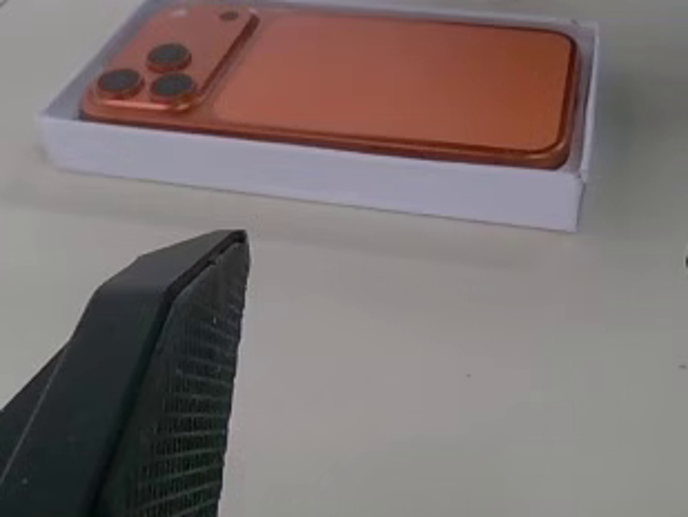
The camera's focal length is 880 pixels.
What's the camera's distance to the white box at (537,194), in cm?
25.2 centimetres

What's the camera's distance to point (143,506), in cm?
6.9 centimetres

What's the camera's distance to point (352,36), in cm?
31.0 centimetres

